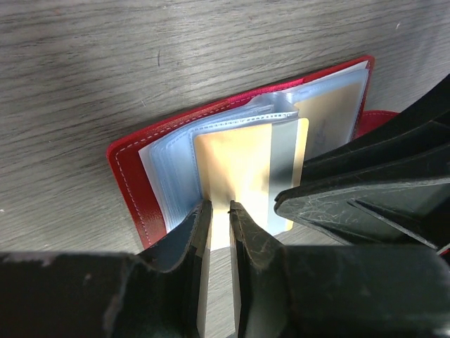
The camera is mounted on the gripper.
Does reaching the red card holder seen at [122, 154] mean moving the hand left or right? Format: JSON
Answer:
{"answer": "left"}
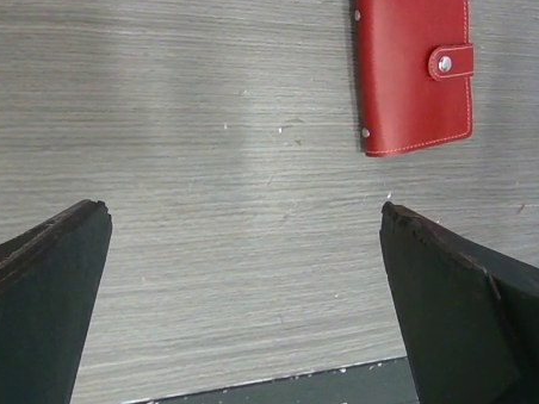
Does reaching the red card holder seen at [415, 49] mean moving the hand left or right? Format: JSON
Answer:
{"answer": "right"}
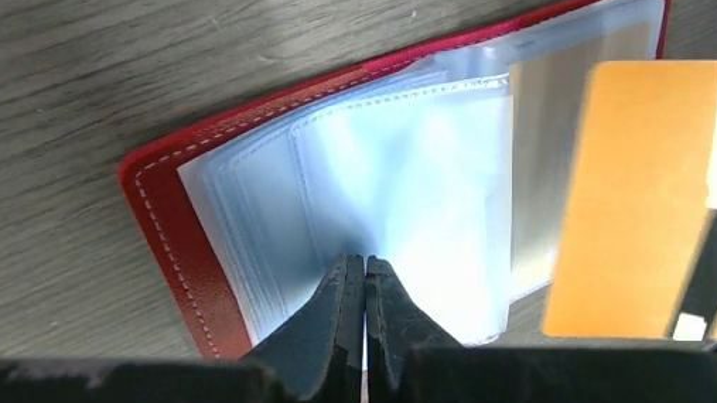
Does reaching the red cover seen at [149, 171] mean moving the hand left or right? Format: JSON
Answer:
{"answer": "left"}
